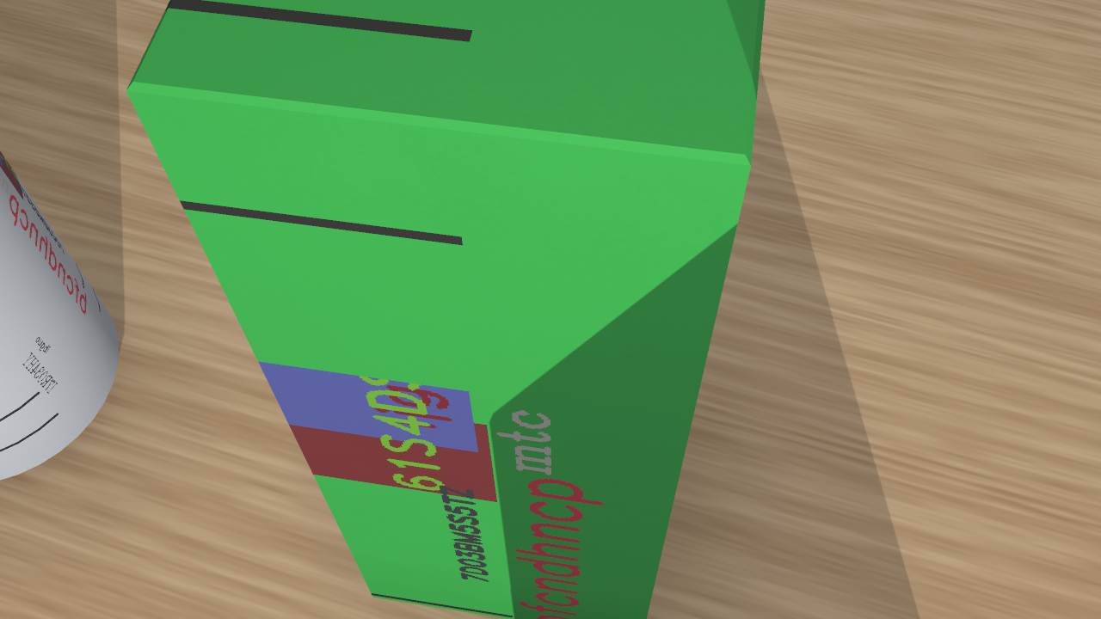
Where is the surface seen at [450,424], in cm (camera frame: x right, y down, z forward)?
(-1.7, 2.0, 18.9)

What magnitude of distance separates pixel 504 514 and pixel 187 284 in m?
0.166

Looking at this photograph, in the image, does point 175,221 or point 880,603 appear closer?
point 880,603

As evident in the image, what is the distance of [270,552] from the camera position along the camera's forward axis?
0.297m

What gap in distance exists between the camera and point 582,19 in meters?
0.130

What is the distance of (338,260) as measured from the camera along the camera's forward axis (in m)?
0.149

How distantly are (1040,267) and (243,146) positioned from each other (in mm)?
284

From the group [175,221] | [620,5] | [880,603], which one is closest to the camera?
[620,5]

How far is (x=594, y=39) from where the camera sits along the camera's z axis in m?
0.128

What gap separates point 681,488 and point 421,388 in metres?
0.144

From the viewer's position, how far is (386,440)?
19.9 centimetres

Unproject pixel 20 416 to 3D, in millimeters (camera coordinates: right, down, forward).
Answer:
(-137, 28, 286)

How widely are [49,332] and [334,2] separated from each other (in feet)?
0.608

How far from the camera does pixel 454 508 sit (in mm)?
223

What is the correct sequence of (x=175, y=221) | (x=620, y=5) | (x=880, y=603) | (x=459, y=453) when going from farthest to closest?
1. (x=175, y=221)
2. (x=880, y=603)
3. (x=459, y=453)
4. (x=620, y=5)

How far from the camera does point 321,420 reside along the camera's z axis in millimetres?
196

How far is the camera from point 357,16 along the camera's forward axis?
0.130 metres

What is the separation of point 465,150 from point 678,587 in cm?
19.5

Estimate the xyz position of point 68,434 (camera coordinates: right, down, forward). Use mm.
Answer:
(-133, 35, 305)

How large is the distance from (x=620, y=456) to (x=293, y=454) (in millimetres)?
150

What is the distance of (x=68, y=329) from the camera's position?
289 mm

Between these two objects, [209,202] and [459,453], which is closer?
[209,202]
